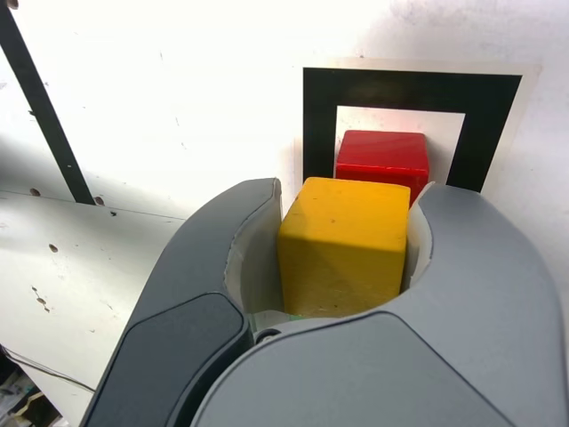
Query: Find a yellow cube. Give the pixel, then the depth in centimetres.
Result: 343,246, 10 cm
Query: Where in the image do you see a red cube, and how far from the camera (in centimetres)?
Result: 381,154, 16 cm
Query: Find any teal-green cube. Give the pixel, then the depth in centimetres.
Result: The camera can't see the teal-green cube from here.
